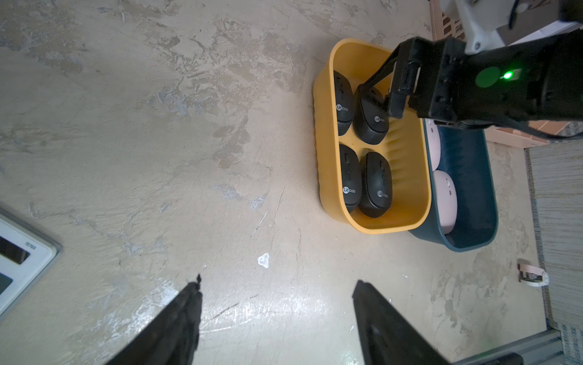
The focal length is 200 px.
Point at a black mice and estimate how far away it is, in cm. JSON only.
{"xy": [375, 202], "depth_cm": 29.3}
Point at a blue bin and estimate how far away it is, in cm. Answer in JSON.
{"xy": [464, 161], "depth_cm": 39.0}
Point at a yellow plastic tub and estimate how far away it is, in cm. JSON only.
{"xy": [357, 57], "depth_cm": 30.9}
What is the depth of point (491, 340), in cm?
40.8
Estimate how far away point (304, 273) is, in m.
0.28
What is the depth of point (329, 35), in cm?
34.8
